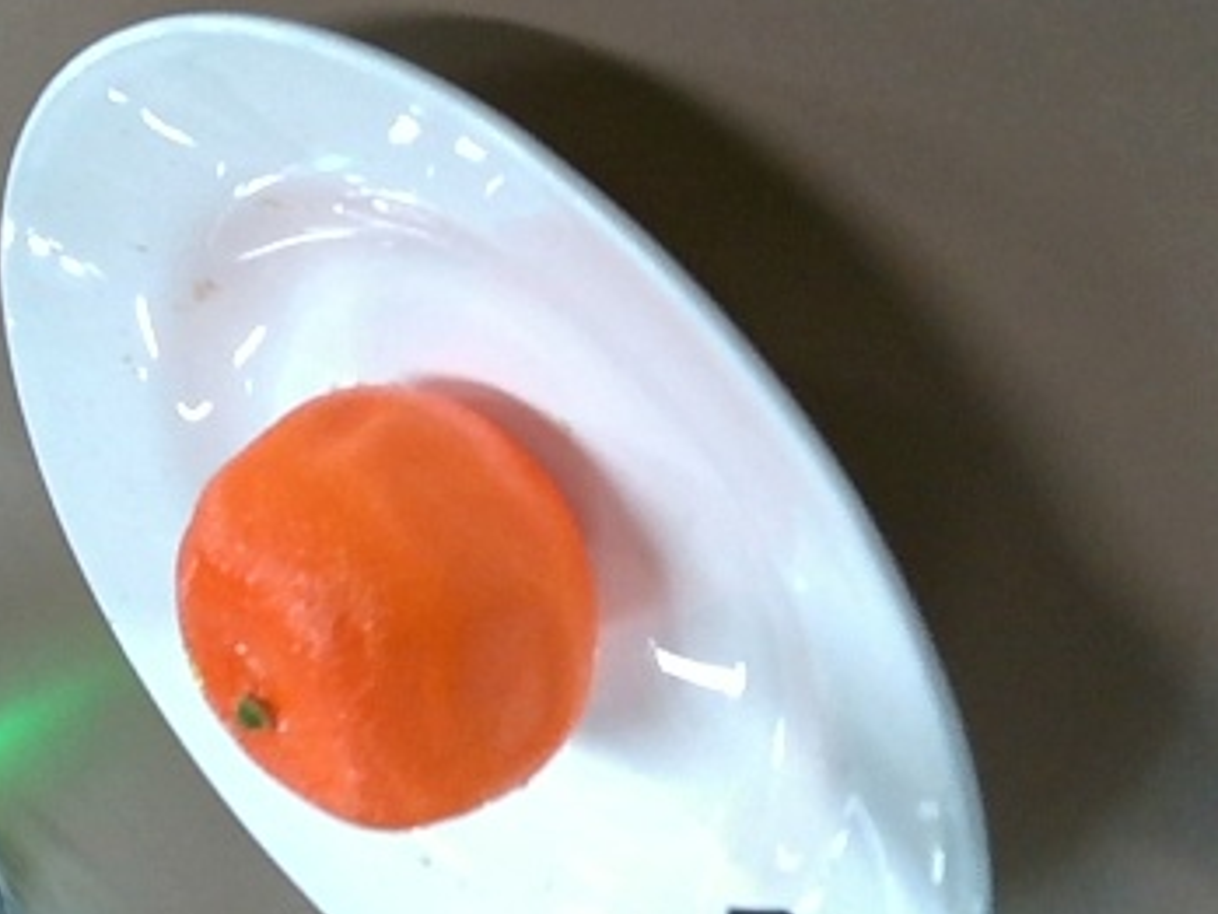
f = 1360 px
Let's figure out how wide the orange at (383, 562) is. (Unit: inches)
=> 2.6 in
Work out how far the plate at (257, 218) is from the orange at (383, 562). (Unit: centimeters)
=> 6.7 cm
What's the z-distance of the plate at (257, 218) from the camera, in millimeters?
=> 231 mm
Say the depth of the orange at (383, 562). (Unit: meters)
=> 0.201 m
